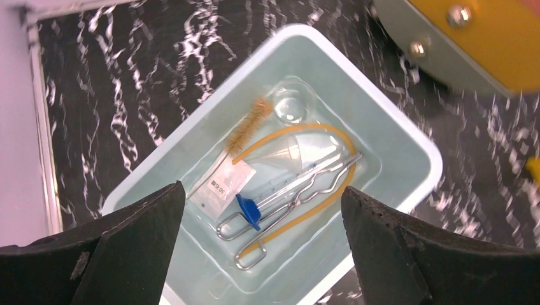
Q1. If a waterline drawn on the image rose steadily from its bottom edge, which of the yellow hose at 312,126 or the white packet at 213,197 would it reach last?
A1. the yellow hose

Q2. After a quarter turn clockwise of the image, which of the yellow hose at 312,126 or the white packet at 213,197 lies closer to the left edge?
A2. the white packet

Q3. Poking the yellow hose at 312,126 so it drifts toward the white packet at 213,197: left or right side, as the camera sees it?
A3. right

